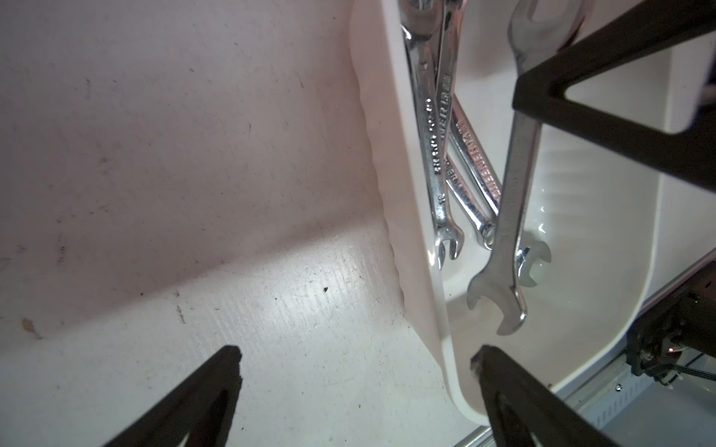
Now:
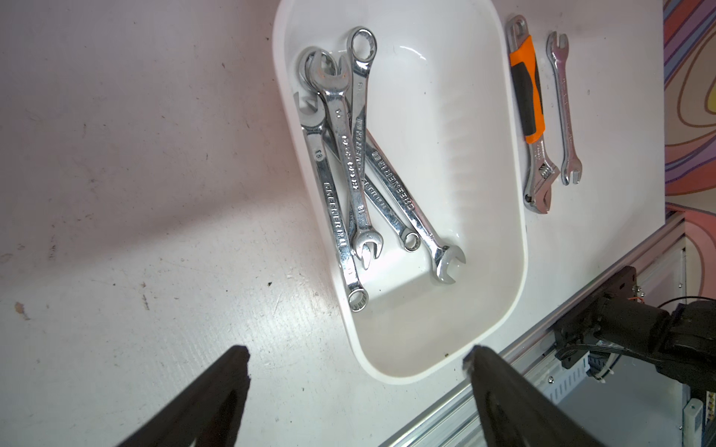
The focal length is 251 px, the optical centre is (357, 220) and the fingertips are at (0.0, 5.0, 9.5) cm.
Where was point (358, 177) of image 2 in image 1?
[441, 155]
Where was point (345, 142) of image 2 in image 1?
[429, 108]
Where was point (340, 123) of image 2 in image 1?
[425, 80]
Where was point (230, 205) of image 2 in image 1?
[279, 191]
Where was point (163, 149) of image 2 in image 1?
[194, 117]
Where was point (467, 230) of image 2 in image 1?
[556, 222]
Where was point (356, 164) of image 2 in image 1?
[439, 138]
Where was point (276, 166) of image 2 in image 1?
[336, 140]
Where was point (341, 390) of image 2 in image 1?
[400, 405]
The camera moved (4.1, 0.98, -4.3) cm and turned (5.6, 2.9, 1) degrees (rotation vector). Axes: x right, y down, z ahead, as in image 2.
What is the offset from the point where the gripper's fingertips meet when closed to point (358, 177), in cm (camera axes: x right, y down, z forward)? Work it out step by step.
In image 1: (441, 155)
Lens distortion: small
With the camera's turn undone = (441, 155) rotated by (-5.6, -2.9, -1) degrees = (425, 180)
Shift in x = 425 − 358 = 67 px
Pixels from centre = 425 − 357 = 68 px
Depth = (focal length × move right − pixels from centre × move ahead) ÷ shift = (251 × 4.1 − 68 × (-4.3)) ÷ 67 = (1029.1 − (-292.4)) ÷ 67 = 1321.5 ÷ 67 = 19.7 cm
Right of the camera ≈ 0.1 cm
Down from the camera ≈ -3.1 cm
Offset = (right, down, depth) − fingertips = (0.1, -3.1, 19.7) − (0.0, 5.0, 9.5) = (0.1, -8.1, 10.2) cm
Between the fingers? no
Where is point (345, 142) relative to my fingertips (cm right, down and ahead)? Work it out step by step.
In image 1: (429, 108)
Lens distortion: small
With the camera's turn undone = (429, 108) rotated by (-5.6, -2.9, -1) degrees = (411, 136)
Shift in x = 411 − 345 = 66 px
Pixels from centre = 411 − 357 = 54 px
Depth = (focal length × move right − pixels from centre × move ahead) ÷ shift = (251 × 4.1 − 54 × (-4.3)) ÷ 66 = (1029.1 − (-232.2)) ÷ 66 = 1261.3 ÷ 66 = 19.1 cm
Right of the camera ≈ -0.9 cm
Down from the camera ≈ -5.5 cm
Offset = (right, down, depth) − fingertips = (-0.9, -5.5, 19.1) − (0.0, 5.0, 9.5) = (-0.9, -10.5, 9.6) cm
Between the fingers? no
